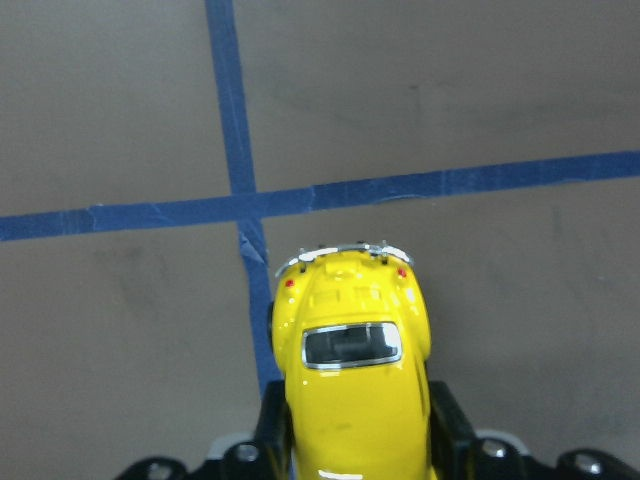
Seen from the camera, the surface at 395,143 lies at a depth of 0.175m.
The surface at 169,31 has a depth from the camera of 0.171m.
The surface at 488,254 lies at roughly 0.182m from the camera.
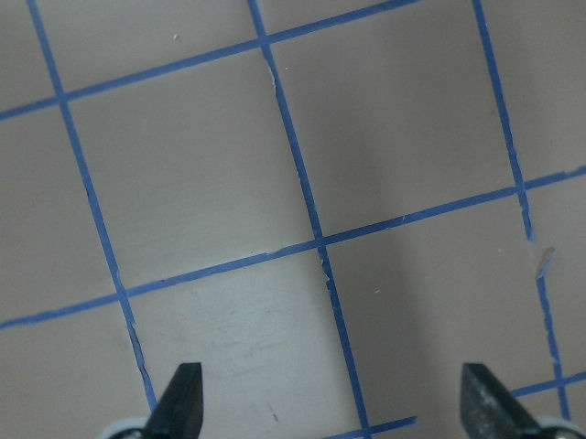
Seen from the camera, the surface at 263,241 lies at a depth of 0.496m.
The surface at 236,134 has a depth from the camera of 0.480m.
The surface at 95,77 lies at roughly 0.468m from the camera.
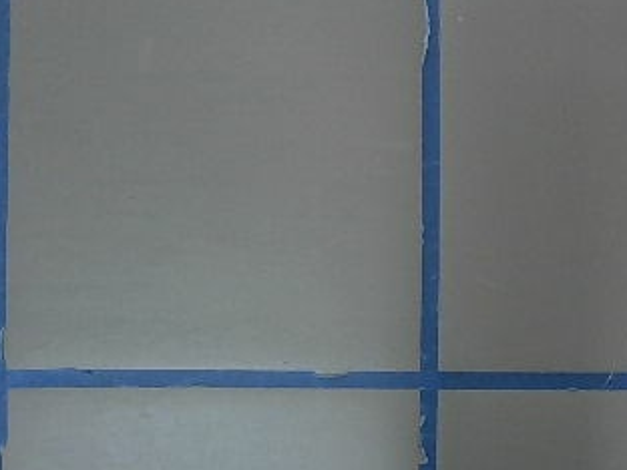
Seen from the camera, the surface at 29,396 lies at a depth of 0.525m.
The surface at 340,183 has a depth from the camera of 0.517m.
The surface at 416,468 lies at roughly 0.512m from the camera.
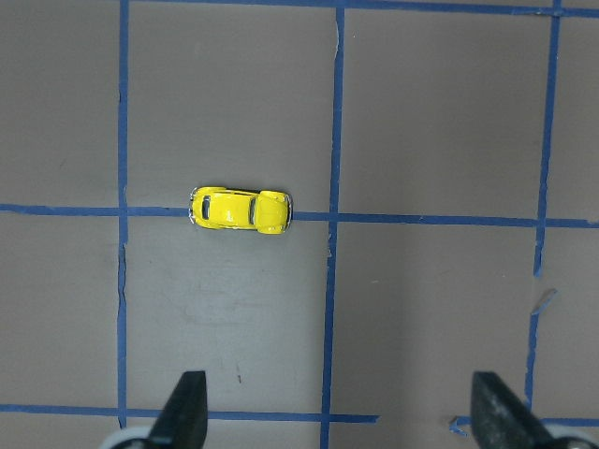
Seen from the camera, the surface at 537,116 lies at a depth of 0.489m.
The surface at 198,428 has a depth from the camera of 0.126m.
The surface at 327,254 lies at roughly 0.504m from the camera.
